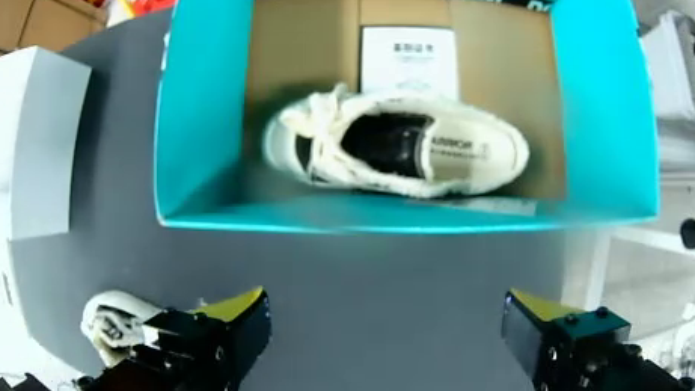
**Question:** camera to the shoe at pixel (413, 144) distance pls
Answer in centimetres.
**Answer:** Approximately 26.3 cm.

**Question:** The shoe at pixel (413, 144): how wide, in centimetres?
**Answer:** Approximately 8.5 cm.

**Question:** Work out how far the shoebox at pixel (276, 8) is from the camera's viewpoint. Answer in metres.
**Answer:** The depth is 0.337 m.

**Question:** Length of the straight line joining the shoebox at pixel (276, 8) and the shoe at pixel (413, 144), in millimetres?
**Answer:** About 256 mm apart.

